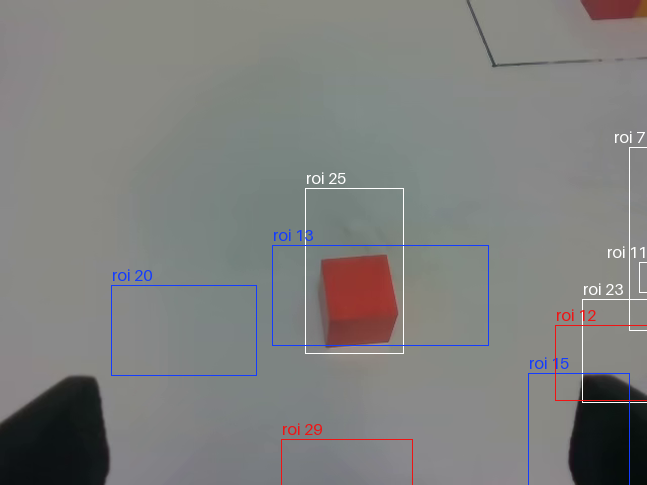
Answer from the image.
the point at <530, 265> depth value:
41.3 centimeters
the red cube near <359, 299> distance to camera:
34.5 centimeters
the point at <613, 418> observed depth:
10.9 centimeters
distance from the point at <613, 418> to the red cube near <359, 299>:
23.8 centimeters
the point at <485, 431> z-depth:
34.8 centimeters
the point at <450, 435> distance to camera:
34.5 centimeters
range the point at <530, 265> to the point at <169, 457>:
25.6 centimeters
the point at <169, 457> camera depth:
33.0 centimeters
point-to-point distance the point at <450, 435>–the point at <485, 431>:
2.1 centimeters
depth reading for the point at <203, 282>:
39.0 centimeters
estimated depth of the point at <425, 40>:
53.8 centimeters
